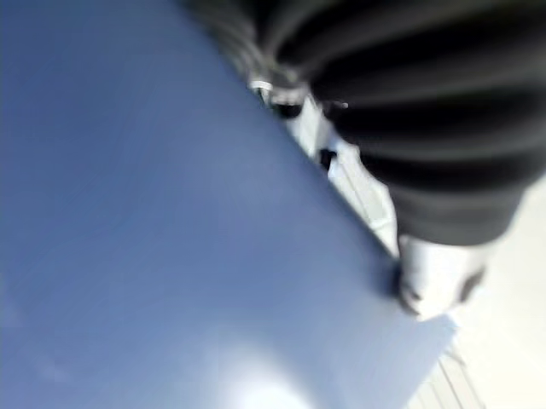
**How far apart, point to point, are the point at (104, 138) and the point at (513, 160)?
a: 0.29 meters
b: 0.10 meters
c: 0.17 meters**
b

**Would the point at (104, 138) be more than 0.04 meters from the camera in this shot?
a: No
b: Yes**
b

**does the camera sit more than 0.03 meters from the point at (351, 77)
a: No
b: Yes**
b

